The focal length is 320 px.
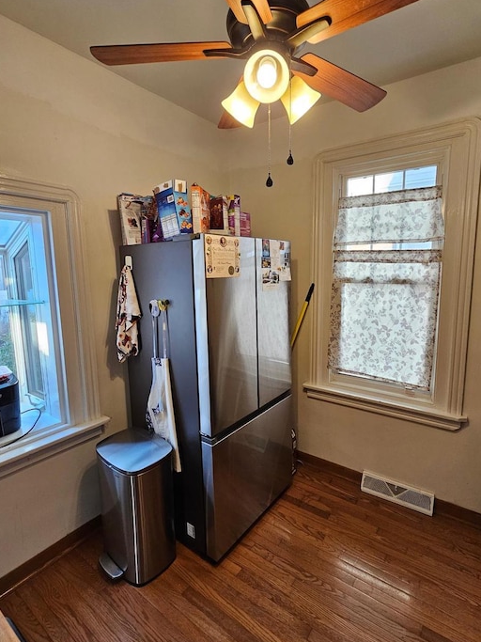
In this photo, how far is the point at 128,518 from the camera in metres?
1.61

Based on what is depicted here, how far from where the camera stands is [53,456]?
1.77m

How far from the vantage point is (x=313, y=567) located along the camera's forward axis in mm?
1680

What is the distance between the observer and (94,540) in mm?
1933

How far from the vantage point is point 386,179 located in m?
1.95

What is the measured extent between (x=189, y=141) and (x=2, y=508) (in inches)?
97.1

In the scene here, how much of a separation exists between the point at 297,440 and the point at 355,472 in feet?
1.61

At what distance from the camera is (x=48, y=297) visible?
174 cm

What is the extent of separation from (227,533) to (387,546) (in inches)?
35.8

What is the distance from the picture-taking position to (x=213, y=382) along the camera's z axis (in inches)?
61.6

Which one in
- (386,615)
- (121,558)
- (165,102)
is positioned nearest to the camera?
(386,615)

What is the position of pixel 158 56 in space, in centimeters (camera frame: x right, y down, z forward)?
(-28, -91, 109)

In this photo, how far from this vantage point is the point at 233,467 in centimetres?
174

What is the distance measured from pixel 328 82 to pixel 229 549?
230 centimetres

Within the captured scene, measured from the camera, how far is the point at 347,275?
2.15 meters

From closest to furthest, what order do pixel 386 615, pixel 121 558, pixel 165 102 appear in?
1. pixel 386 615
2. pixel 121 558
3. pixel 165 102

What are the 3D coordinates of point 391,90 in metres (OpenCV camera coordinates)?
(0.93, -1.41, 1.83)

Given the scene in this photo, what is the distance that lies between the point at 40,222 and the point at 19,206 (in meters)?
0.13

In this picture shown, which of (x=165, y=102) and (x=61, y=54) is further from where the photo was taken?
(x=165, y=102)

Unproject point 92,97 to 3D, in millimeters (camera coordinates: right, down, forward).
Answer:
(-813, -1246, 1787)

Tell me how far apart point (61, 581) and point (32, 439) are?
28.3 inches

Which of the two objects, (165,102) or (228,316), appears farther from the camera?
(165,102)
